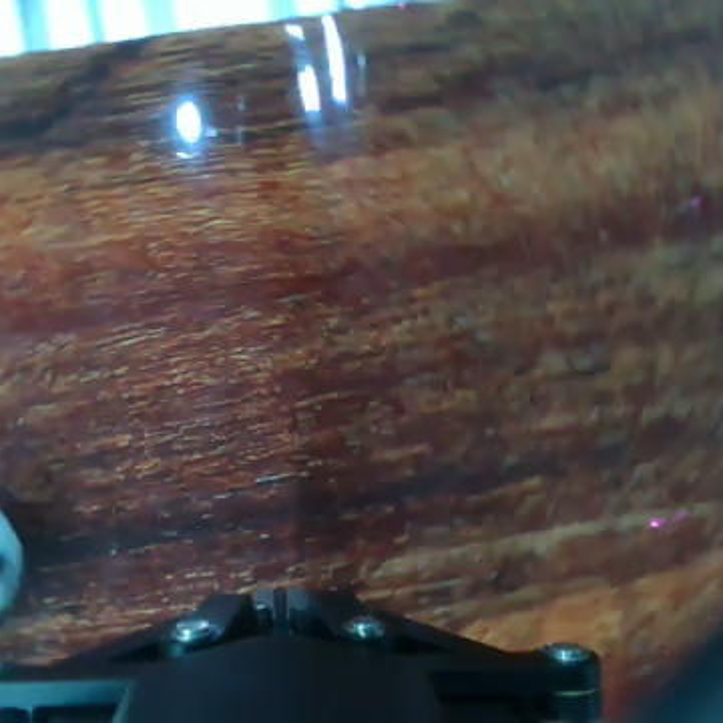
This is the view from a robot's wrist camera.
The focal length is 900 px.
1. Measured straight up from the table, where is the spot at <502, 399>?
It's 0 millimeters up.
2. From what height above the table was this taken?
The camera is at 300 millimeters.
